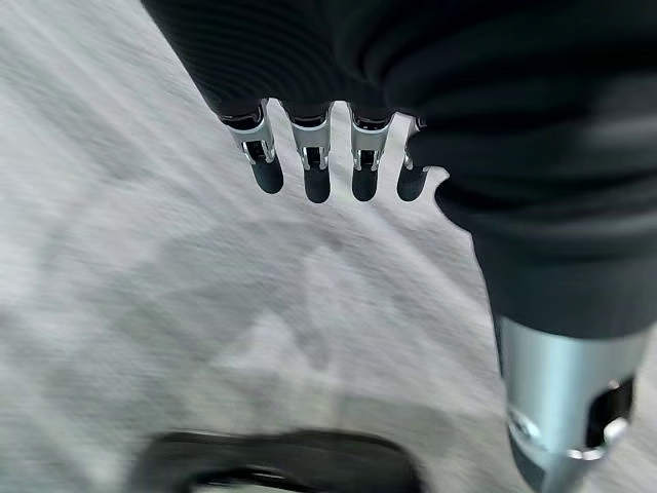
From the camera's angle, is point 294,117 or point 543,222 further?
point 294,117

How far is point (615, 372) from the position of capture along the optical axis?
0.219ft

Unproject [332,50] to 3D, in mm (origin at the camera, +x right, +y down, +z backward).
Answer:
(-1, -42, -64)

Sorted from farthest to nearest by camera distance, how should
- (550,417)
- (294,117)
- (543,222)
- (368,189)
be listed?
(368,189) > (294,117) > (550,417) > (543,222)

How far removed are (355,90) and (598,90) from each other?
49mm

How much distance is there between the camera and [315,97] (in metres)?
0.08

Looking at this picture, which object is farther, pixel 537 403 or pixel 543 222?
pixel 537 403

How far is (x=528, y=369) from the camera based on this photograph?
73 millimetres

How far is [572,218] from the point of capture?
51 mm

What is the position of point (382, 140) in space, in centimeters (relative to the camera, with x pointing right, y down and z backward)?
(2.2, -5.9, -15.2)

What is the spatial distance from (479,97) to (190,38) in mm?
60

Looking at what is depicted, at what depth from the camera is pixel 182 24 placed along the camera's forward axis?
65 millimetres

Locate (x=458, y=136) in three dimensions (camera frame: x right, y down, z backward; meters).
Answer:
(0.021, -0.022, -0.056)

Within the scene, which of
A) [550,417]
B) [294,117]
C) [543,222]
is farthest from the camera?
[294,117]

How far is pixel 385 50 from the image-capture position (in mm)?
54

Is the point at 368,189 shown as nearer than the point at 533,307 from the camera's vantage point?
No

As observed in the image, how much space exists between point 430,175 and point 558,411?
242 millimetres

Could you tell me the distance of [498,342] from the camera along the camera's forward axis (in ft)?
0.26

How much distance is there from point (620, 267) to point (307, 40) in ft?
0.23

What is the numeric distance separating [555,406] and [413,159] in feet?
0.21

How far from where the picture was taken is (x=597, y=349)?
0.209ft

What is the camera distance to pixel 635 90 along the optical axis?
0.137 feet

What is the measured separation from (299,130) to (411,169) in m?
0.06
